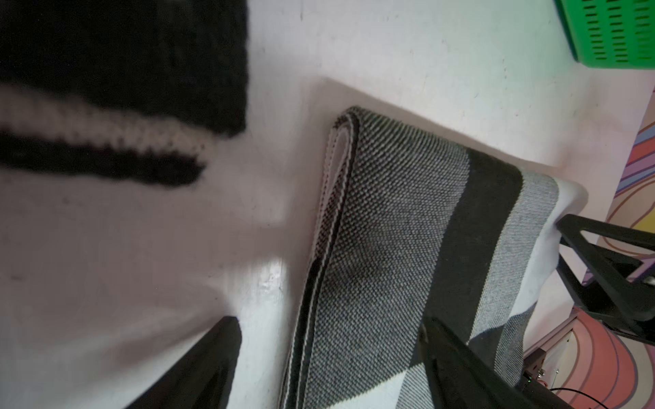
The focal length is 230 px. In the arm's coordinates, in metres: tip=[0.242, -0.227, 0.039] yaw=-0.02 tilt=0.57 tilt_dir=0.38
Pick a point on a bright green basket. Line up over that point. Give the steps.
Bright green basket: pixel (599, 33)
Spot straight below the gripper: (315, 312)
Error right in the picture ≈ 0.236 m
Error up in the picture ≈ 0.144 m
Picture right, in the arm's axes = (cos(yaw), sin(yaw)) = (cos(-0.02), sin(-0.02)) = (1.000, -0.020)
Picture up, in the arm's axes = (-sin(yaw), cos(yaw)) = (0.020, 1.000)
Move = error right × picture right + error up × picture up = 0.236 × (1.000, -0.020) + 0.144 × (0.020, 1.000) = (0.239, 0.139) m
Target = tip + move = (0.242, -0.227) + (0.239, 0.139) = (0.481, -0.088) m
Length of the move = √(0.239² + 0.139²) = 0.276 m
Lined up before moving (within 0.02 m)? 0.276 ≥ 0.02, so no
